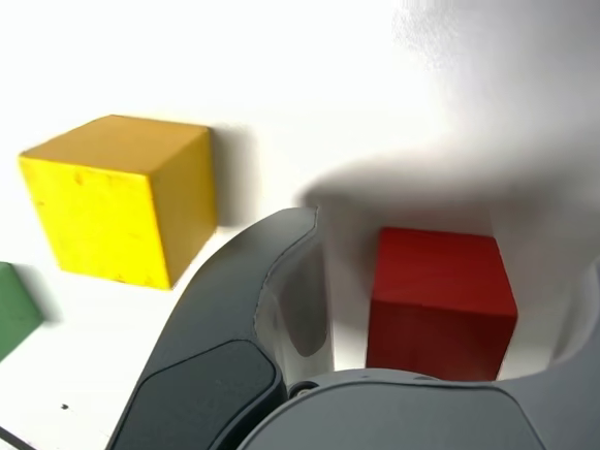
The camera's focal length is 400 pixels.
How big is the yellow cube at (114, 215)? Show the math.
Real size ≈ 5.5 cm
Opposite edges: (107, 278), (126, 117)
Size in pixels = √((126 - 107)² + (278 - 117)²) = 162 px
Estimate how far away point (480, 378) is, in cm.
12.1
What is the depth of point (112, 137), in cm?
12.4
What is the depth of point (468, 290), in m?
0.116
